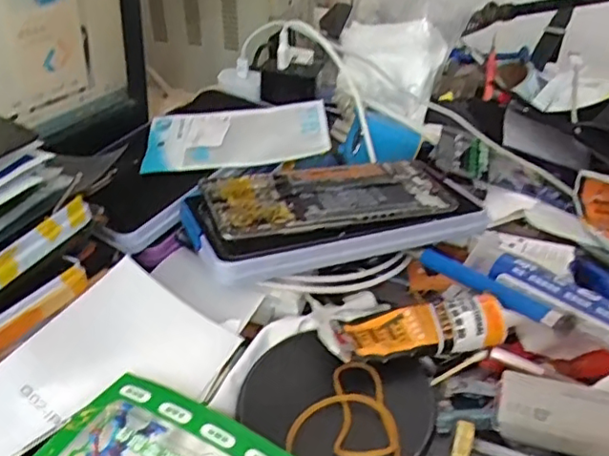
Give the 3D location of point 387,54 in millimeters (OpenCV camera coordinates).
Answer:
(78, -163, 560)

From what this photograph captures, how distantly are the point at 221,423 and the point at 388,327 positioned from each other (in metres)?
0.11

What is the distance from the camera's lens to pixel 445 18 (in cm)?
55.0

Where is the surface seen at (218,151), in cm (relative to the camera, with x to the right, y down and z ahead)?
(-6.5, -5.7, 44.4)

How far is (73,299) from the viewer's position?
12.49 inches

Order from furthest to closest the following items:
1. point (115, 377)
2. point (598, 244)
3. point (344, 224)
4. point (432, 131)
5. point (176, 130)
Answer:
point (432, 131)
point (176, 130)
point (598, 244)
point (344, 224)
point (115, 377)

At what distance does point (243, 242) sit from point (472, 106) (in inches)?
12.79

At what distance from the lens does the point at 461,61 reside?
61.0 centimetres

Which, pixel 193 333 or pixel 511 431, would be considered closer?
pixel 511 431

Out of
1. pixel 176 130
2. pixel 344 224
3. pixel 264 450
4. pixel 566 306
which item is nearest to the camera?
pixel 264 450

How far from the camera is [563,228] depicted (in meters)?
0.42

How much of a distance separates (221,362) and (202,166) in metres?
0.16

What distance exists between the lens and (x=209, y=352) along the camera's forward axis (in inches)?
12.79

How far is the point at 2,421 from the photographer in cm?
26.9

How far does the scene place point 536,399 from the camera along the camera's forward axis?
0.29m

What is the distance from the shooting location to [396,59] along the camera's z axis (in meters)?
0.55

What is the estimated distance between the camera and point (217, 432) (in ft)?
0.89

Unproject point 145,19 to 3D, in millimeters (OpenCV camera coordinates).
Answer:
(-169, -221, 630)

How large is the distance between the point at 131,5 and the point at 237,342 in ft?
0.87

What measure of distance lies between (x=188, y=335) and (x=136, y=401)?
2.07 inches

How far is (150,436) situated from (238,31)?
1.448ft

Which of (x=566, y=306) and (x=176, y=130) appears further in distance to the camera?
(x=176, y=130)

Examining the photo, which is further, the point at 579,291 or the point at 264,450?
the point at 579,291
